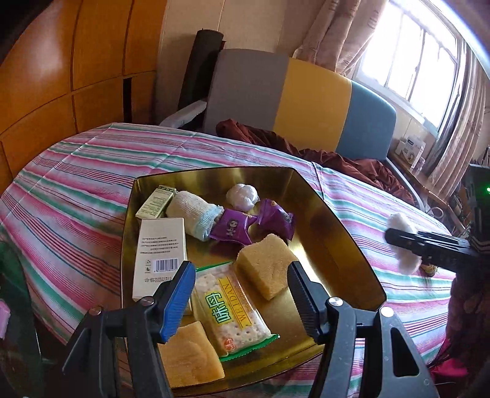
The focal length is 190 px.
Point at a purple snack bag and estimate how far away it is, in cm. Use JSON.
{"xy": [232, 227], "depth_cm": 23.5}
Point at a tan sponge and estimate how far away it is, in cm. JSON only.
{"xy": [264, 261], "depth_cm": 19.4}
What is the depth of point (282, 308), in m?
0.20
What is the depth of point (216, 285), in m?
0.18
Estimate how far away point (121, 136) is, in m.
0.44
